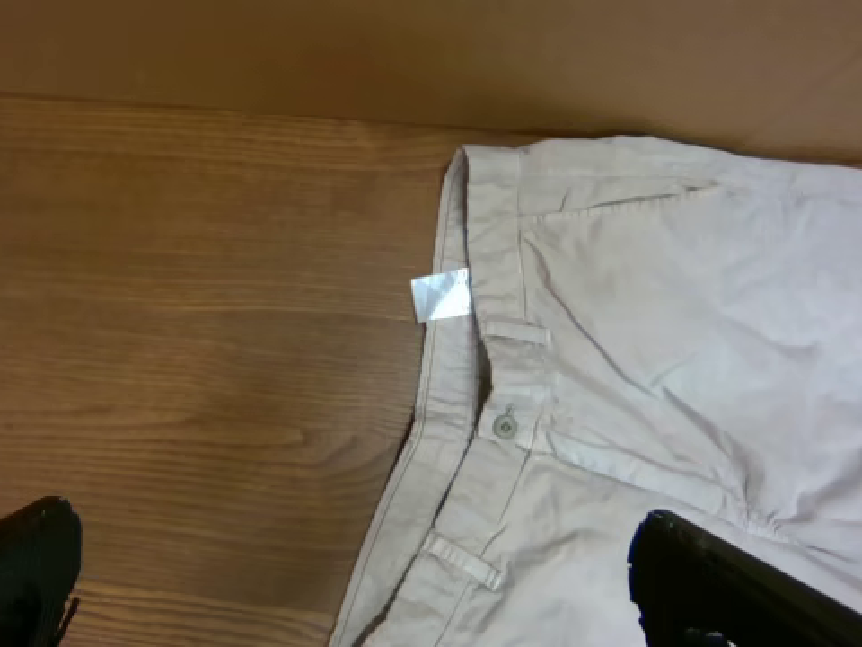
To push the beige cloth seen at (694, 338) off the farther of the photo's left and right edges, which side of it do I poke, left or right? right
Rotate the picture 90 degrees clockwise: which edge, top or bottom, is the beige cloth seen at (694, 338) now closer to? bottom
